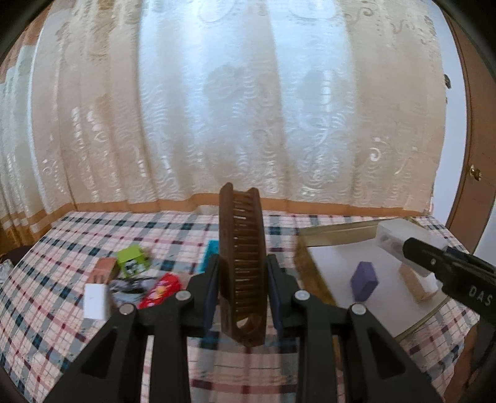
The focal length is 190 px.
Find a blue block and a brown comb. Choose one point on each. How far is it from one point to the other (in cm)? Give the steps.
Blue block: at (364, 280), depth ≈ 18.1 cm
Brown comb: at (241, 237), depth ≈ 10.8 cm
Difference across the image ≈ 16.0 cm
Depth difference = 18.1 - 10.8 = 7.3 cm
Straight-line distance = √(difference across the image² + depth difference²) = √(16.0² + 7.3²) = 17.6 cm
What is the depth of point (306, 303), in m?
0.07
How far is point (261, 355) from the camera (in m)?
0.15
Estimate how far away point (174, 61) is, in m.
0.26
